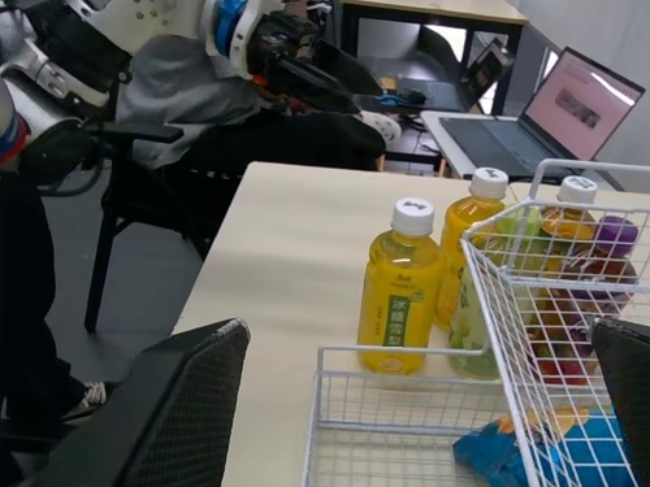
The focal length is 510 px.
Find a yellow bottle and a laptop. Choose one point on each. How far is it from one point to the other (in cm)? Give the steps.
Yellow bottle: pixel (403, 272), depth ≈ 35.8 cm
Laptop: pixel (583, 101), depth ≈ 106.5 cm
Difference in the image plane ≈ 55.7 cm
Depth difference = 106.5 − 35.8 = 70.7 cm
Distance = √(difference in the image plane² + depth difference²) = √(55.7² + 70.7²) = 90.0 cm
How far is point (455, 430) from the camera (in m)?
0.379
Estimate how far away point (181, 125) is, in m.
1.043
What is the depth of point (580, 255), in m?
0.369
